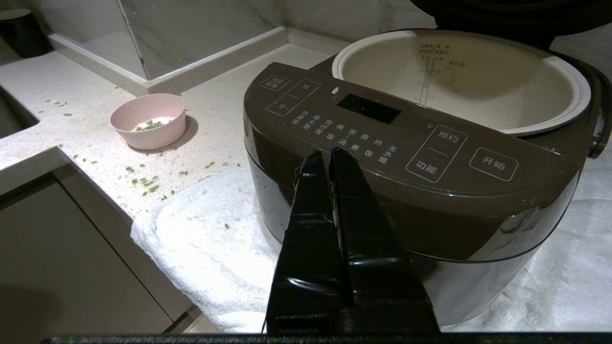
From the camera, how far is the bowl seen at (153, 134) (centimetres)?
I'd say 47.3 centimetres.

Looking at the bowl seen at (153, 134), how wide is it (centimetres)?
Approximately 12.2 centimetres.

